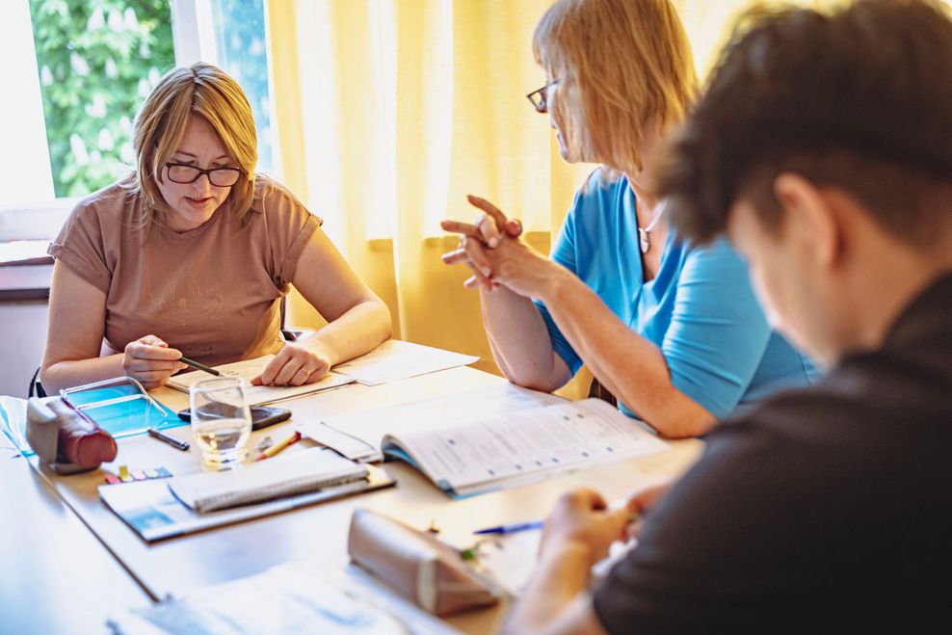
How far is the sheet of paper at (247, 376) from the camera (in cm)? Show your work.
Opposite edges: (166, 386), (355, 380)
True span across the line of sight ≈ 34.1 cm
Apparent span = √((355 - 166)² + (386 - 380)²) = 189 px
Focal length ≈ 970 px
Depth = focal length × true span / apparent span = 970 × 34.1 / 189 = 175.0 cm
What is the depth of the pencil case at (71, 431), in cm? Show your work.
Opposite edges: (29, 399), (109, 462)
True span across the line of sight ≈ 14.1 cm
Apparent span = √((109 - 29)² + (462 - 399)²) = 102 px
Depth = focal length × true span / apparent span = 970 × 14.1 / 102 = 134.1 cm
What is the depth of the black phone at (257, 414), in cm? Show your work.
Opposite edges: (177, 415), (292, 415)
True span across the line of sight ≈ 17.9 cm
Apparent span = 292 - 177 = 115 px
Depth = focal length × true span / apparent span = 970 × 17.9 / 115 = 151.0 cm
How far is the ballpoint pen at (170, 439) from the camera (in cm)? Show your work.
Opposite edges: (147, 430), (189, 449)
True span across the line of sight ≈ 7.0 cm
Apparent span = √((189 - 147)² + (449 - 430)²) = 46 px
Depth = focal length × true span / apparent span = 970 × 7.0 / 46 = 147.6 cm
